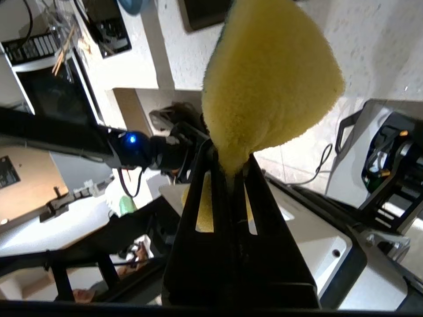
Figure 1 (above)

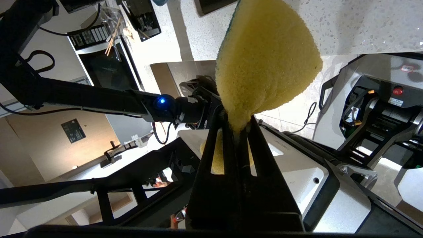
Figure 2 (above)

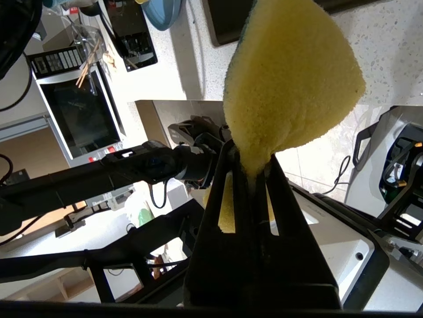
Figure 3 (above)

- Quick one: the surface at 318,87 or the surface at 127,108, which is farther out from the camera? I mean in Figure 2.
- The surface at 318,87.
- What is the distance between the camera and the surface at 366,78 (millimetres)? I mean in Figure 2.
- 811 mm.
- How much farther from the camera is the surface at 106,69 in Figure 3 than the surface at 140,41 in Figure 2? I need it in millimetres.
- 278 mm.
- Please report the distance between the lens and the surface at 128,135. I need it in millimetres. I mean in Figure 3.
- 1464 mm.
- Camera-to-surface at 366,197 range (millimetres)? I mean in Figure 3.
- 1090 mm.
